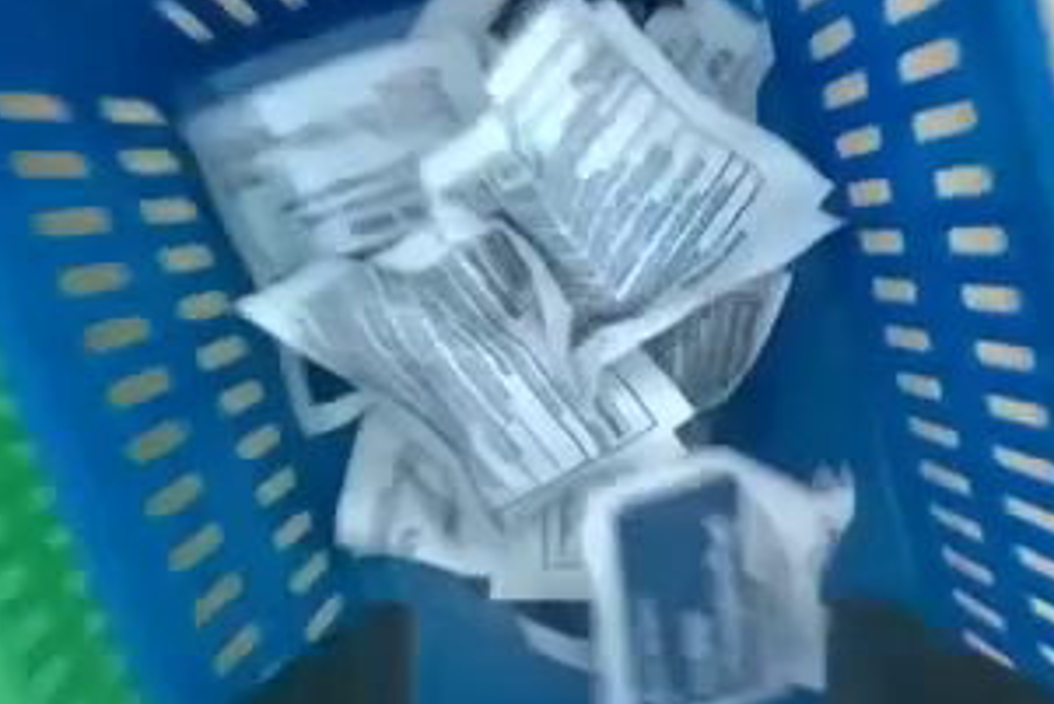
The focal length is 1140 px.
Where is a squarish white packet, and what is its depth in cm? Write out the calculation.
Pixel: (705, 604)
Edge pixels: (594, 608), (821, 591)
Apparent size = sqrt((821 - 594)**2 + (608 - 591)**2) = 228 px
Physical size ~ 3.4 cm
Depth = focal length * physical size / apparent size = 1140 * 3.4 / 228 = 17.0 cm
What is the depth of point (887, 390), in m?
0.17
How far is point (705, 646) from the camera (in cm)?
16.9
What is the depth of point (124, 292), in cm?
14.0
